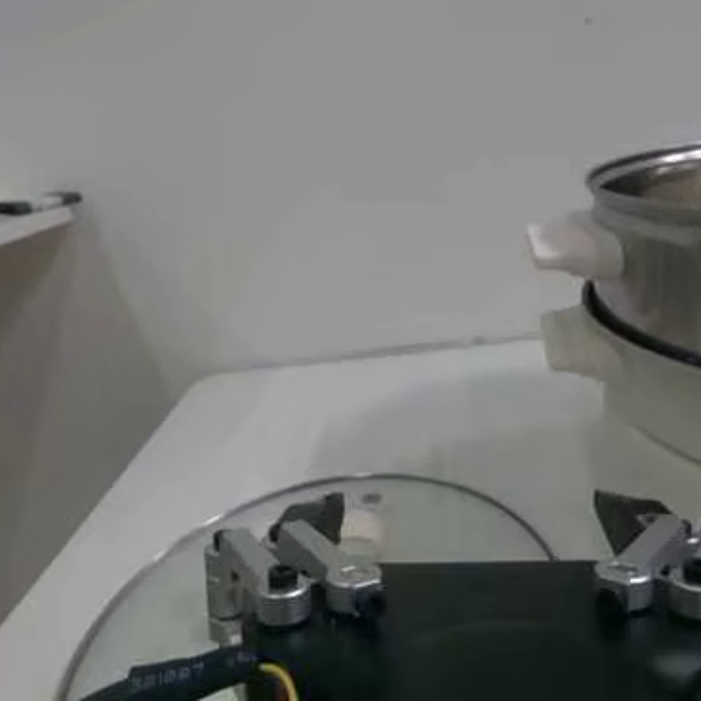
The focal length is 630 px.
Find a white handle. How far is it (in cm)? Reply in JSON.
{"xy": [574, 246], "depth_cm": 32.8}
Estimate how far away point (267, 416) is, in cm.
61.8
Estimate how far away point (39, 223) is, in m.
0.606
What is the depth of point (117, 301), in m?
0.708
